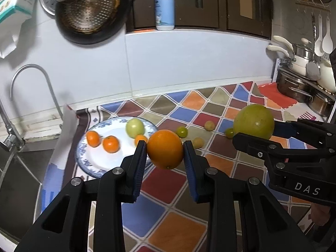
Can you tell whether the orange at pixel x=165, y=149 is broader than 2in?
no
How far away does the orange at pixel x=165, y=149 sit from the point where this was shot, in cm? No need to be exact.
10cm
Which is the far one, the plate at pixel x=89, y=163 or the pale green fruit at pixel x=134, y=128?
the pale green fruit
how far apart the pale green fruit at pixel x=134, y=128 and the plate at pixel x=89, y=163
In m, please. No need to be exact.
0.14m
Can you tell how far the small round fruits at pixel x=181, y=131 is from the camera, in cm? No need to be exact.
34cm
